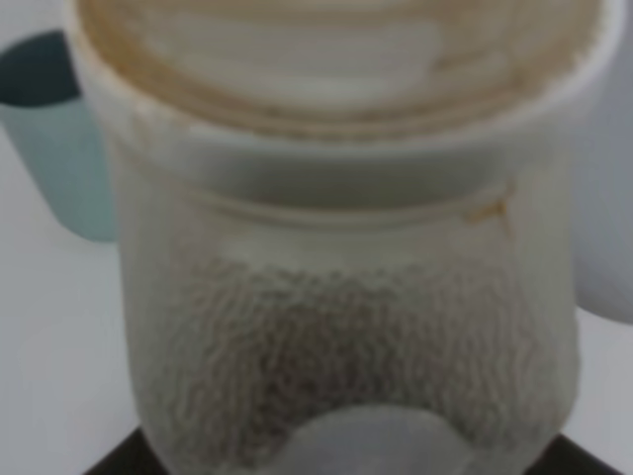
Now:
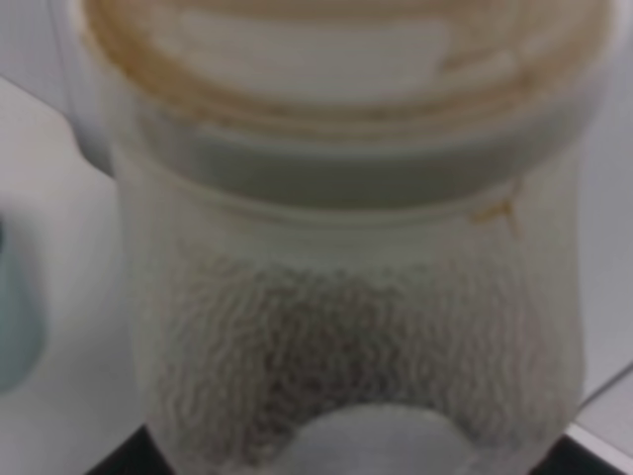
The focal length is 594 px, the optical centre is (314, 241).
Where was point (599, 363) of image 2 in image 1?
out of view
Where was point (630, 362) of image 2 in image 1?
out of view
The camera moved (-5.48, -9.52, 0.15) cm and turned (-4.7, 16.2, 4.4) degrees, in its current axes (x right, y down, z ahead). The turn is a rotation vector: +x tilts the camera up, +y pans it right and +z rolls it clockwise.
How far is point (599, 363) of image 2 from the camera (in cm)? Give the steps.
Same point in image 1: out of view, so can't triangulate
Estimated depth ≈ 35.3 cm
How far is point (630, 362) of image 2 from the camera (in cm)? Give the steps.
Same point in image 1: out of view, so can't triangulate
Estimated depth ≈ 34.6 cm
